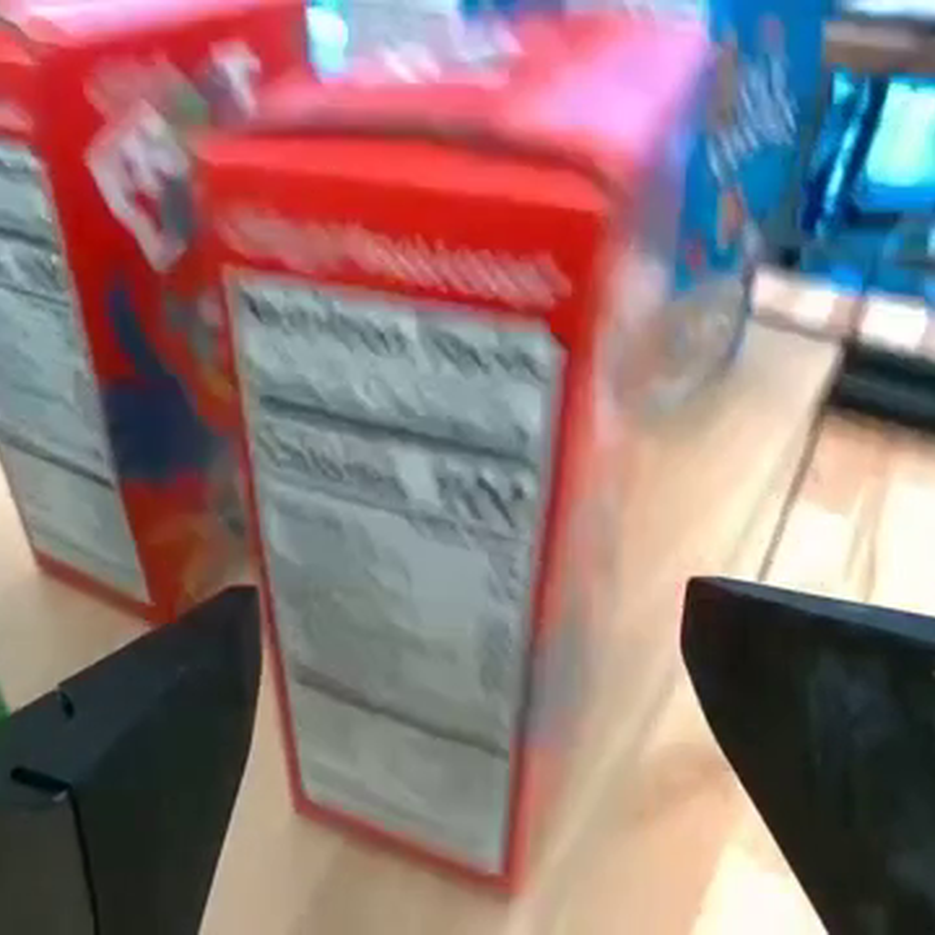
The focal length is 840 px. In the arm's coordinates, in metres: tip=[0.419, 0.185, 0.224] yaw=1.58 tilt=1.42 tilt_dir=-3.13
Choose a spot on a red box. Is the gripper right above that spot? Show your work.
Red box: at (440, 196)
Where the gripper would land: (469, 622)
Error right in the image ≈ -0.006 m
Error up in the image ≈ -0.009 m (measured in the arm's xy plane; from this camera angle, the point appears above the landing spot)
Image right, in the arm's axes = (cos(yaw), sin(yaw)) = (cos(1.58), sin(1.58)) = (-0.009, 1.000)
Image up, in the arm's axes = (-sin(yaw), cos(yaw)) = (-1.000, -0.009)
Move = error right * image right + error up * image up = -0.006 * (-0.009, 1.000) + (-0.009) * (-1.000, -0.009) = (0.009, -0.006) m
Target = tip + move = (0.419, 0.185) + (0.009, -0.006) = (0.428, 0.179) m
Length of the move = sqrt(0.009^2 + (-0.006)^2) = 0.011 m
Lined up (within 0.02 m)? 0.011 < 0.02, so yes
